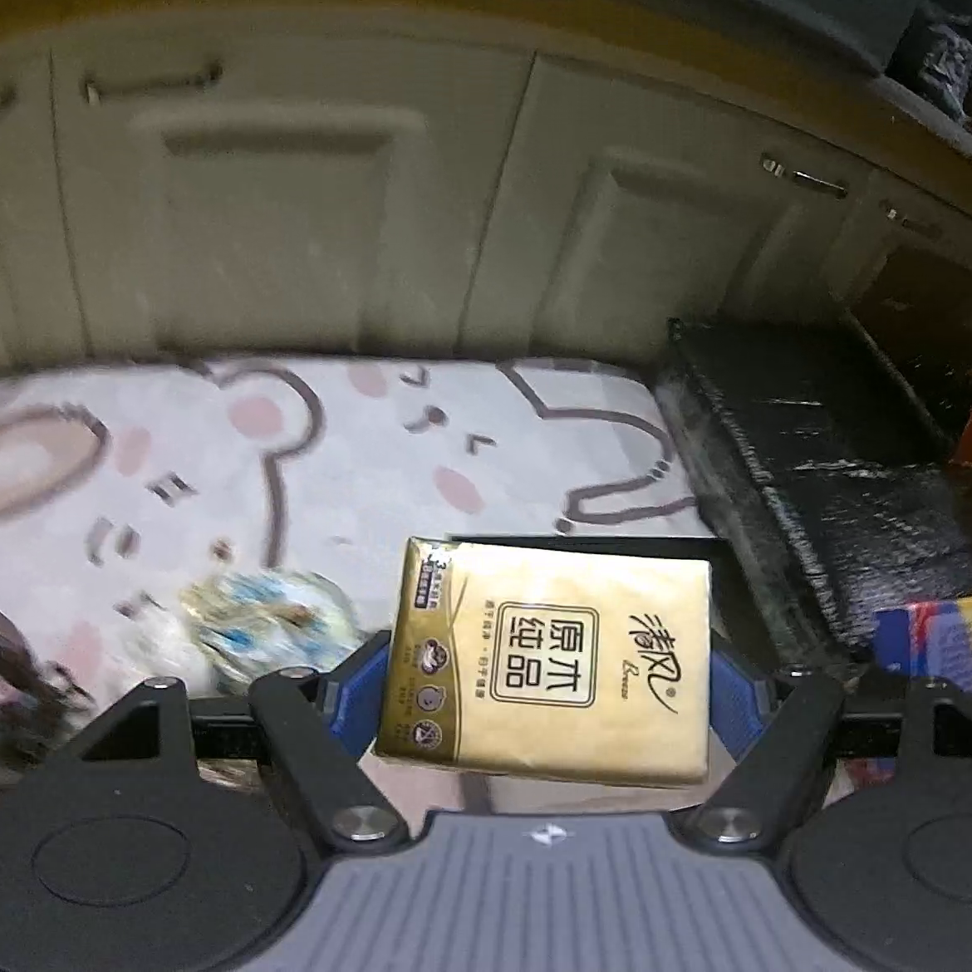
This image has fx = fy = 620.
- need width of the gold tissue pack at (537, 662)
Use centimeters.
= 6.8
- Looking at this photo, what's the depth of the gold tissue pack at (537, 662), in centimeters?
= 12.6
